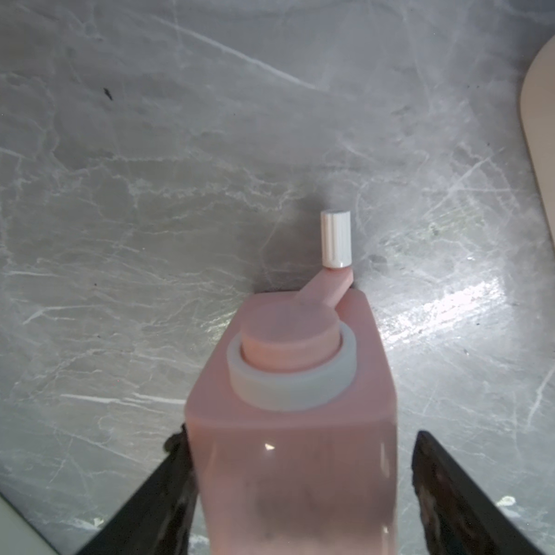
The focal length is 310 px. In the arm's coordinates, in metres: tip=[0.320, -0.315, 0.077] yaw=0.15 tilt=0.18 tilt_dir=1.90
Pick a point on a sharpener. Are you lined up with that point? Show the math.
Sharpener: pixel (294, 409)
Going straight down, the gripper lands at: (311, 448)
Offset right in the picture ~ -0.004 m
Offset up in the picture ~ 0.027 m
Picture right, in the arm's axes = (cos(yaw), sin(yaw)) = (cos(0.15), sin(0.15)) = (0.989, 0.149)
Picture up, in the arm's axes = (-sin(yaw), cos(yaw)) = (-0.149, 0.989)
Move = offset right * picture right + offset up * picture up = -0.004 * (0.989, 0.149) + 0.027 * (-0.149, 0.989) = (-0.008, 0.026) m
Target = tip + move = (0.320, -0.315) + (-0.008, 0.026) = (0.312, -0.289) m
Length of the move = sqrt((-0.008)**2 + 0.026**2) = 0.027 m
Lined up (within 0.02 m)? 0.027 >= 0.02, so no
